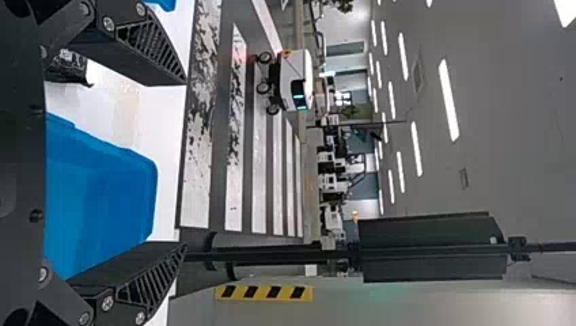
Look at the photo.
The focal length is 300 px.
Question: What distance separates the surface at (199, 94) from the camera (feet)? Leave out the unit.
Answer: 7.8

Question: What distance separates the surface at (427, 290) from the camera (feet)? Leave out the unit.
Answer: 7.0

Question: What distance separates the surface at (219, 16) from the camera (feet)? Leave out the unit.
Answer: 9.6

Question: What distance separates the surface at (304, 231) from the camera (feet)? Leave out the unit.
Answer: 22.8

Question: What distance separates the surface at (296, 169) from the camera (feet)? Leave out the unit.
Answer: 21.0

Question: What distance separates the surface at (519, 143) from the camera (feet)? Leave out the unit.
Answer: 9.0

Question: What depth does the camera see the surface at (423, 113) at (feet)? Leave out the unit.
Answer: 20.0

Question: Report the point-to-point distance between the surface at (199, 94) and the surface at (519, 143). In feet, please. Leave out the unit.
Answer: 9.6

